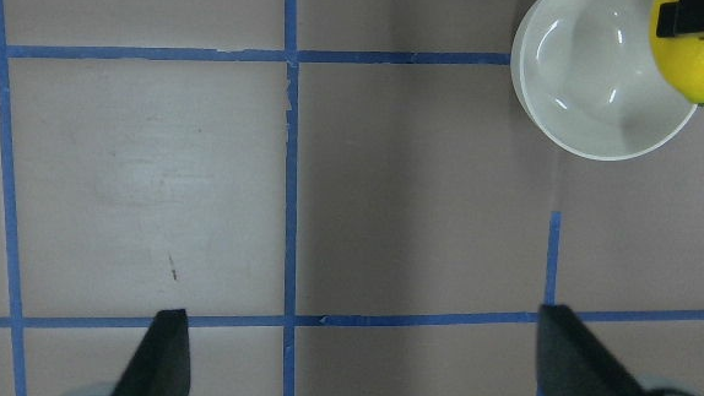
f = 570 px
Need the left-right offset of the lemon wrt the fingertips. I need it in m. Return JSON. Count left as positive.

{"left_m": -0.204}

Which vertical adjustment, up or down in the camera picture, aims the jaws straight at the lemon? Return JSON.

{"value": "up"}

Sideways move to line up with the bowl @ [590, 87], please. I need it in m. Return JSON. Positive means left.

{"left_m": -0.224}

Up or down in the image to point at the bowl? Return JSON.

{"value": "up"}

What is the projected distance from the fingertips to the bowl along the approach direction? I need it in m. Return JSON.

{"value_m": 0.342}

